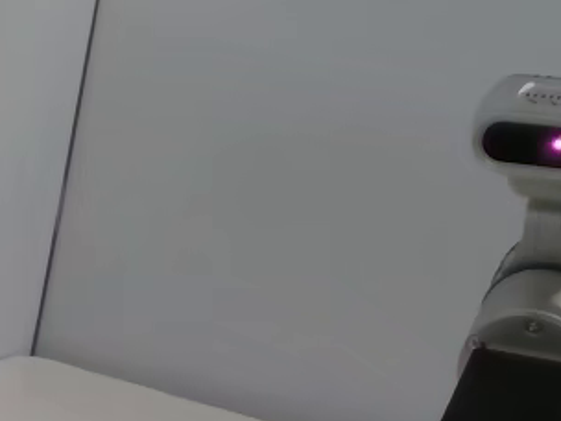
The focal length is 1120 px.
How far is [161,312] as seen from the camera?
92.7 centimetres

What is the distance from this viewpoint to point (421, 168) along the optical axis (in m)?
0.891

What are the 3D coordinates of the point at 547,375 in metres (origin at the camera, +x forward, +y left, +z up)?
(0.407, -0.098, -0.061)

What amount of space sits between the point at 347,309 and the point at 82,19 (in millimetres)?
314

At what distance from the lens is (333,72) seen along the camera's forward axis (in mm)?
896

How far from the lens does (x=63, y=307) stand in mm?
942

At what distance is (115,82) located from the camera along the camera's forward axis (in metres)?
0.927

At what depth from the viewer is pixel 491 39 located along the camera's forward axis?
0.878m

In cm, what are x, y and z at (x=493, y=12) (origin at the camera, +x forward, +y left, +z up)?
(87.7, -16.6, 15.4)

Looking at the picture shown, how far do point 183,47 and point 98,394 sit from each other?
285mm

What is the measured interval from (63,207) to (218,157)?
5.43 inches

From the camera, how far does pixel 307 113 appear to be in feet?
2.955

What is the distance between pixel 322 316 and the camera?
90.6cm

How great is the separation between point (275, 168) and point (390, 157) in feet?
0.303

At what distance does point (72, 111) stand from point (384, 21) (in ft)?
0.864

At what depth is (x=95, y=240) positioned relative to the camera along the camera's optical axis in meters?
0.935

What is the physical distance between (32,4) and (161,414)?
316 mm

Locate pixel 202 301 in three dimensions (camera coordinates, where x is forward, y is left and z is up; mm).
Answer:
(921, 64, -75)
